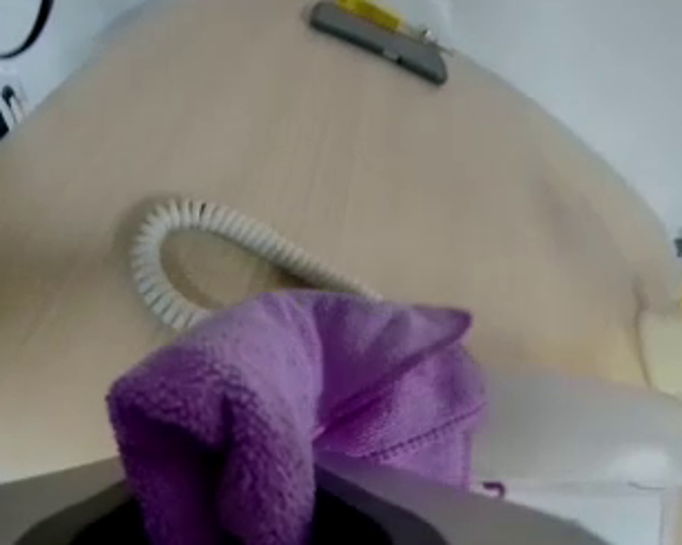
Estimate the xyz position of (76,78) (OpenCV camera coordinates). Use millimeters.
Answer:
(-197, -160, 188)

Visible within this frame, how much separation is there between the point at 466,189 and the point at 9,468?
0.369 metres

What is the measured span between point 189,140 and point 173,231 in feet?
0.252

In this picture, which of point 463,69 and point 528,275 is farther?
point 463,69

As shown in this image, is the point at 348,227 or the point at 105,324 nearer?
the point at 105,324

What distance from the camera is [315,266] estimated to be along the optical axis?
19.0 centimetres

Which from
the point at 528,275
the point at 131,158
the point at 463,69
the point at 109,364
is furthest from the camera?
the point at 463,69

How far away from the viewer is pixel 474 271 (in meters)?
0.260

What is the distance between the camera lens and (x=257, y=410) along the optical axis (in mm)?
65

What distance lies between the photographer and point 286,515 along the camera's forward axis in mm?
64

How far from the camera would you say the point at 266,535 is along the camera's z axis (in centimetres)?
6.1

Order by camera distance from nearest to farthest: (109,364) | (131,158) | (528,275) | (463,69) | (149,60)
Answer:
(109,364) → (131,158) → (149,60) → (528,275) → (463,69)

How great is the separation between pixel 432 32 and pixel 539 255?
39.0cm

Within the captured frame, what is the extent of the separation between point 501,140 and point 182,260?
1.252 feet

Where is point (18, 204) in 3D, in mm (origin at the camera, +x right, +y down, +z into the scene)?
(-181, -43, 133)

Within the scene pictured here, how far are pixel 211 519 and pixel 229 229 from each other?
14.6cm

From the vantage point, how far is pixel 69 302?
0.128 meters

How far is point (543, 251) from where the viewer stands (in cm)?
31.9

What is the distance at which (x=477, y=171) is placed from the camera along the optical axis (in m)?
0.326

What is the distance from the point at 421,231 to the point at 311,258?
3.95 inches

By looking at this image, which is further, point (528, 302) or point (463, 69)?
point (463, 69)

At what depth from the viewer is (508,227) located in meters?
0.307

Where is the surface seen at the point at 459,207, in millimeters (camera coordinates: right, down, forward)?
(100, -54, 287)
